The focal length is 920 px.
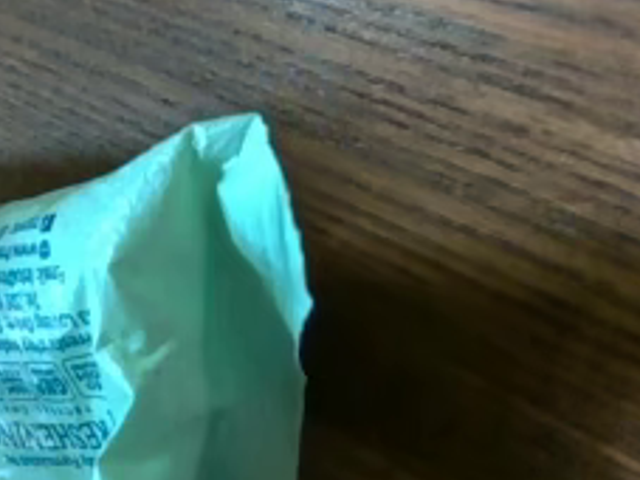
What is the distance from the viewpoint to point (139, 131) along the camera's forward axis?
0.380 feet

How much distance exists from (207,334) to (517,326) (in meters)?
0.032

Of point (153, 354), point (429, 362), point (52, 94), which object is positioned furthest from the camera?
point (52, 94)

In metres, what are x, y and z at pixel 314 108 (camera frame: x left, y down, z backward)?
(0.001, -0.014, -0.102)

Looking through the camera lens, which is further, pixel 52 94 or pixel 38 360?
pixel 52 94

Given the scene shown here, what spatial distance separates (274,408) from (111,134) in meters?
0.049

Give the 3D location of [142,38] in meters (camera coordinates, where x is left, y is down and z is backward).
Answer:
(0.022, -0.025, -0.113)

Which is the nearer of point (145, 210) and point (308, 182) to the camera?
point (145, 210)

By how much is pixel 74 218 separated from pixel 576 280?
0.048m

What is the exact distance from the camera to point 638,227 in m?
0.087

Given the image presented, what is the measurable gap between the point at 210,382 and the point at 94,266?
0.050 ft

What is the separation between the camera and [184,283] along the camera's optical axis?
0.268 ft

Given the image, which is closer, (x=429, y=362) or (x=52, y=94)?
(x=429, y=362)

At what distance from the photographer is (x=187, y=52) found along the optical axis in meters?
0.109

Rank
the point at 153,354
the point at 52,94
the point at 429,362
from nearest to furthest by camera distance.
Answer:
the point at 153,354 → the point at 429,362 → the point at 52,94

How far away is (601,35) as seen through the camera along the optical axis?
0.280ft

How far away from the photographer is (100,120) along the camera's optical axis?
0.119 metres

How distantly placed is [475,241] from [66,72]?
6.0 centimetres

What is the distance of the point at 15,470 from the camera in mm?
101

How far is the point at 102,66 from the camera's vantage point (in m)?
0.117

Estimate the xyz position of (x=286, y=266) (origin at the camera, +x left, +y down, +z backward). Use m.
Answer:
(0.004, 0.003, -0.088)

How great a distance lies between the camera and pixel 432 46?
93mm
